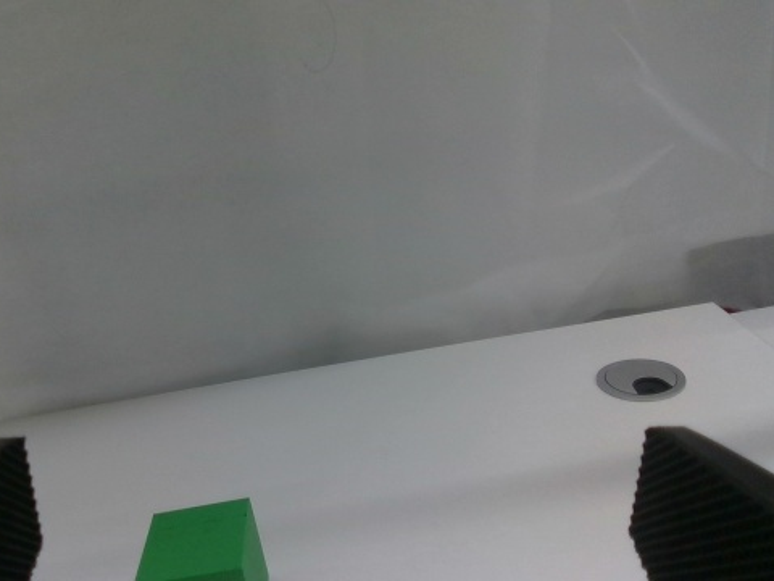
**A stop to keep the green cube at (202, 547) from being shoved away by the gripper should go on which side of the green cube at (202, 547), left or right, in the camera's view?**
left

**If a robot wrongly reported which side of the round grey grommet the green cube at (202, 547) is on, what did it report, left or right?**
right

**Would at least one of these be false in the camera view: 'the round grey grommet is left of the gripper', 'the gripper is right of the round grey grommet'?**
yes

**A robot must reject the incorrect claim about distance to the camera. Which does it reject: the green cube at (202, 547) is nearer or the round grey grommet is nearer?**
the round grey grommet is nearer

